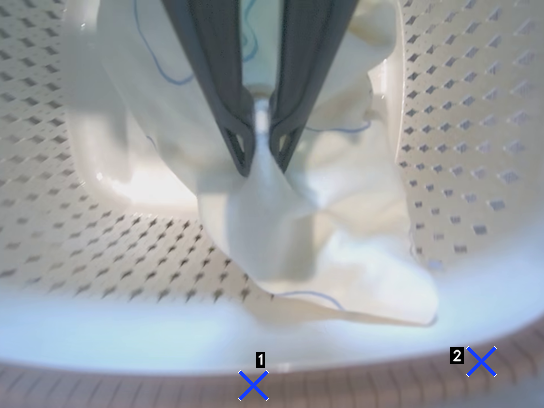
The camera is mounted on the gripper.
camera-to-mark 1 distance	7.8 centimeters.
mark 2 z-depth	8.4 centimeters.
